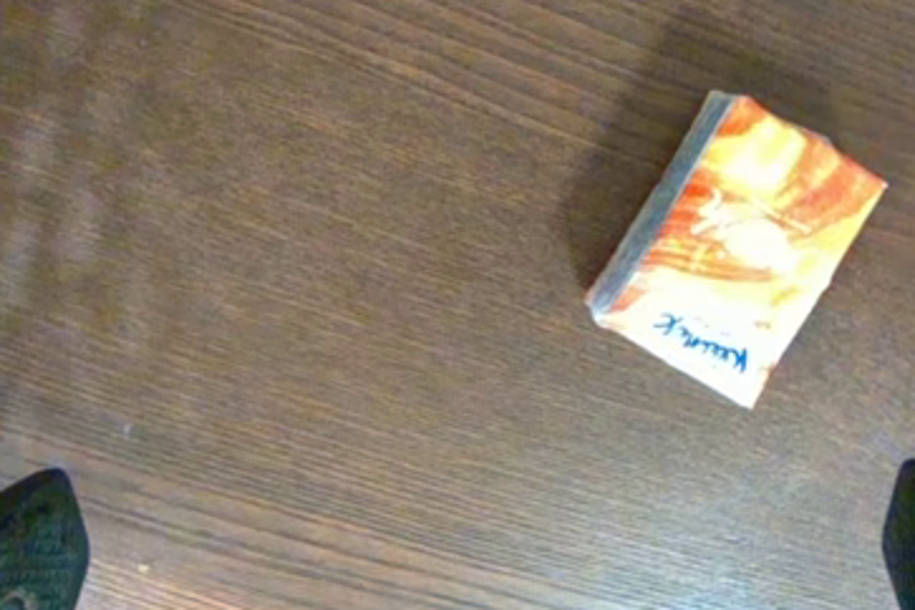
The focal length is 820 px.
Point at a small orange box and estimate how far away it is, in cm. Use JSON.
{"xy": [742, 245], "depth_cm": 22.1}
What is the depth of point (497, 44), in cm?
24.7
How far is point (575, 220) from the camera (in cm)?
25.2
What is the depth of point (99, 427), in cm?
26.0
